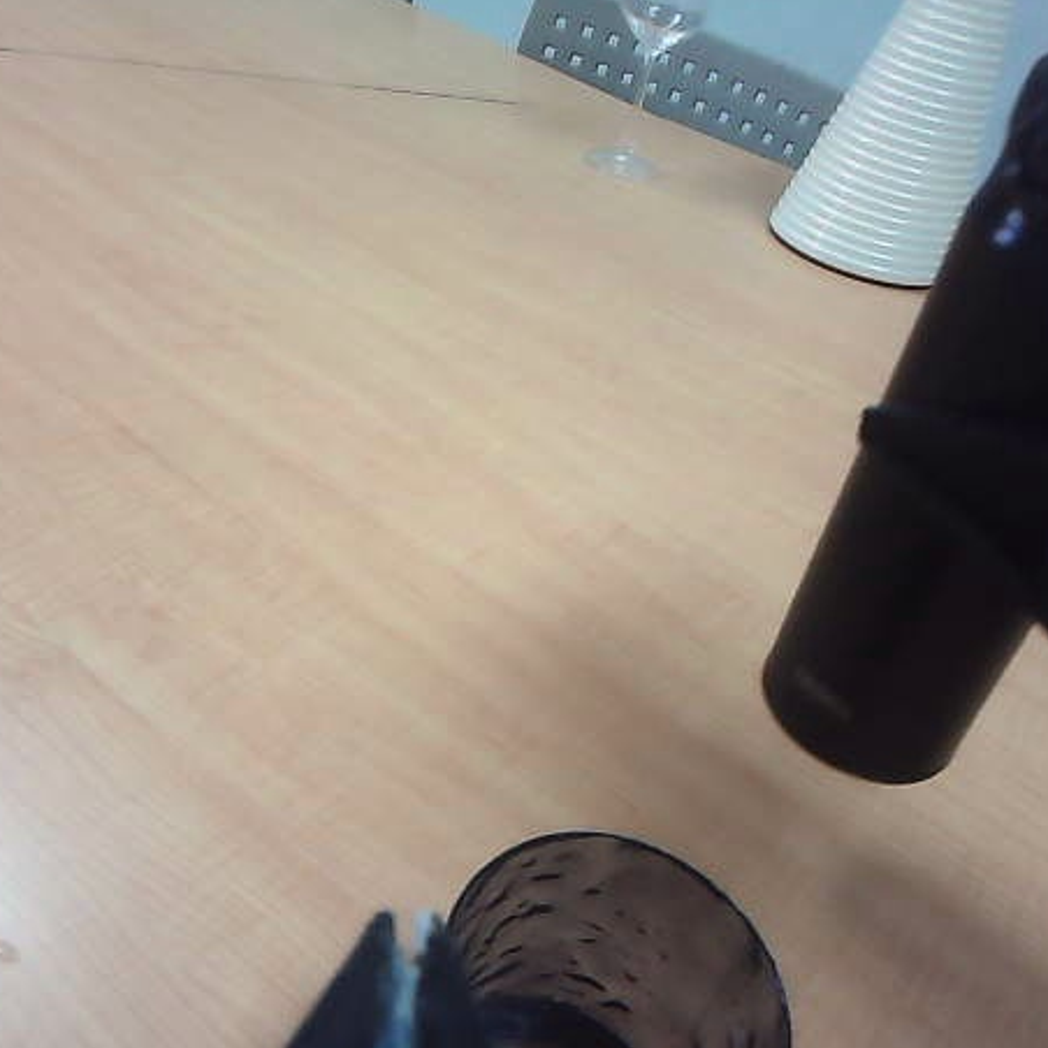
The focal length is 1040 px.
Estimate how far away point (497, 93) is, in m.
1.09
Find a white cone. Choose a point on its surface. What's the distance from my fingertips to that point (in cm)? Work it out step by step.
Where the fingertips would meet: at (409, 941), depth ≈ 21.8 cm
White cone: at (879, 193), depth ≈ 85.5 cm
Ahead = object depth - fingertip depth = 85.5 - 21.8 = 63.7 cm
Right of the fingertips ≈ 32.7 cm
Down from the fingertips ≈ -36.1 cm
Distance = √(ahead² + right² + down²) = √(63.7² + 32.7² + (-36.1)²) = 80.2 cm
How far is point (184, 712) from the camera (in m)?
0.38
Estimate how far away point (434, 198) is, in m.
0.82
